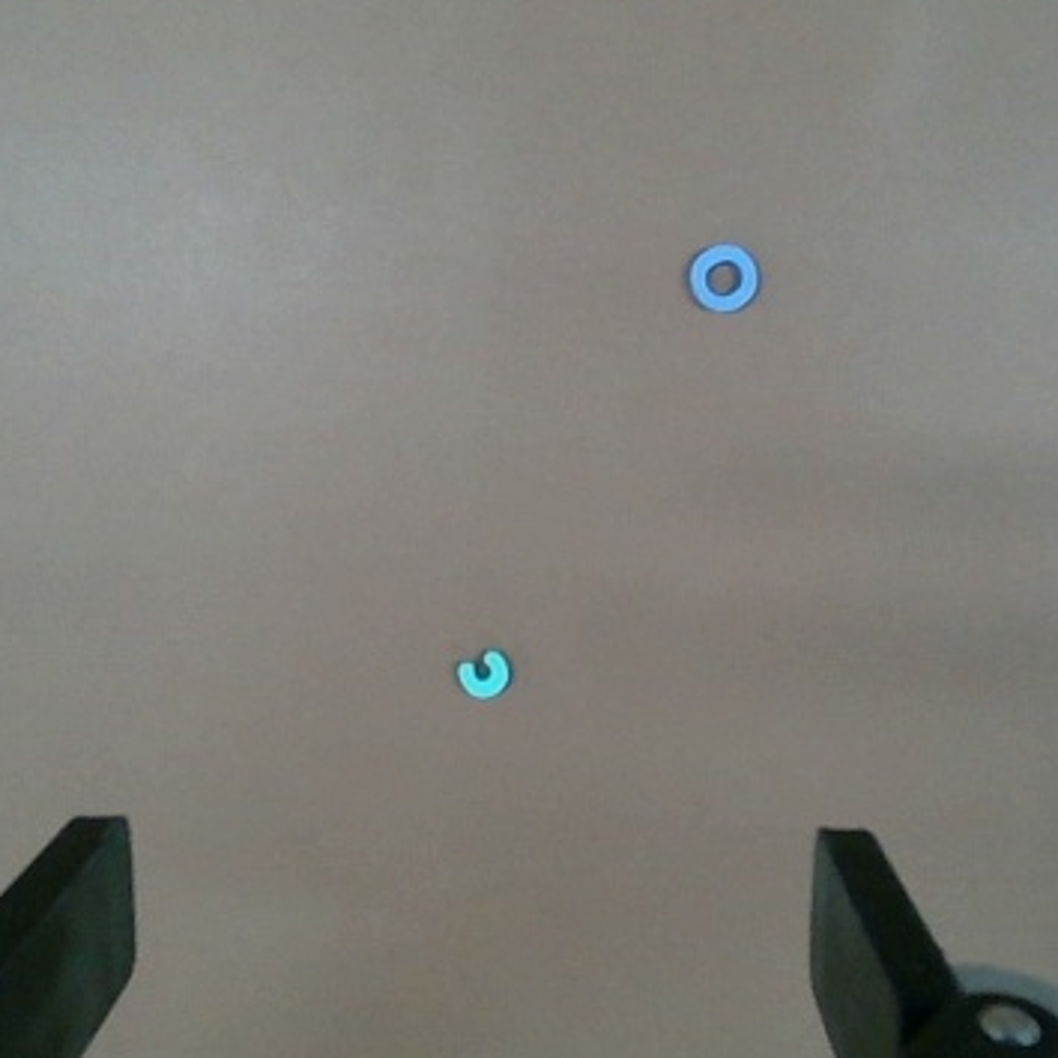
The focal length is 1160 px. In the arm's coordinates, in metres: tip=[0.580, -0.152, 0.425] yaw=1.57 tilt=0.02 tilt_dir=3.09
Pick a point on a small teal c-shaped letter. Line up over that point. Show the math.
Small teal c-shaped letter: at (485, 673)
Where the gripper would land: (528, 512)
Offset right in the picture ≈ -0.025 m
Offset up in the picture ≈ -0.084 m
Picture right, in the arm's axes = (cos(yaw), sin(yaw)) = (cos(1.57), sin(1.57)) = (0.001, 1.000)
Picture up, in the arm's axes = (-sin(yaw), cos(yaw)) = (-1.000, 0.001)
Move = offset right * picture right + offset up * picture up = -0.025 * (0.001, 1.000) + (-0.084) * (-1.000, 0.001) = (0.084, -0.025) m
Target = tip + move = (0.580, -0.152) + (0.084, -0.025) = (0.664, -0.177) m
Length of the move = sqrt(0.084^2 + (-0.025)^2) = 0.088 m
Lined up before moving (within 0.02 m)? 0.088 >= 0.02, so no
